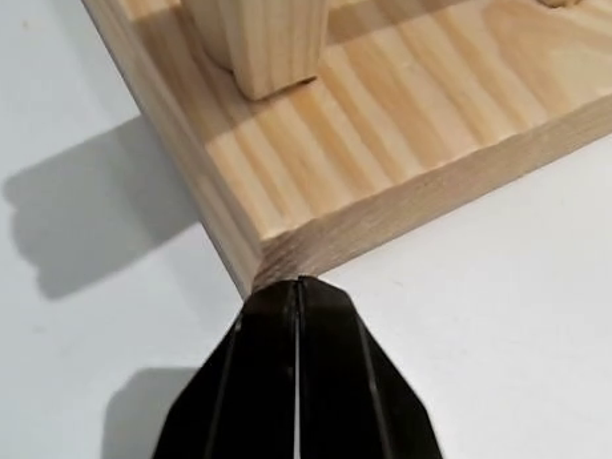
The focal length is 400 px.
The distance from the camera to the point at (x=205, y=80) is 10.0 centimetres.
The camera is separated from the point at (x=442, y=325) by 11.2 centimetres.
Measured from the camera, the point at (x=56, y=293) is 10.5 centimetres away.
